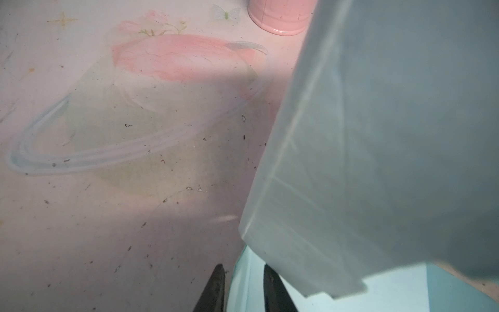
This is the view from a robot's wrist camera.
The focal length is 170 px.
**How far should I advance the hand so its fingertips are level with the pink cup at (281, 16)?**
Around 23.4 centimetres to go.

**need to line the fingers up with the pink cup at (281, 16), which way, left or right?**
Right, that's it.

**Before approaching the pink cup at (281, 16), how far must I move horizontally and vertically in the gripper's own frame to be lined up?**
You'd move 5.6 centimetres to the right and 15.4 centimetres up.

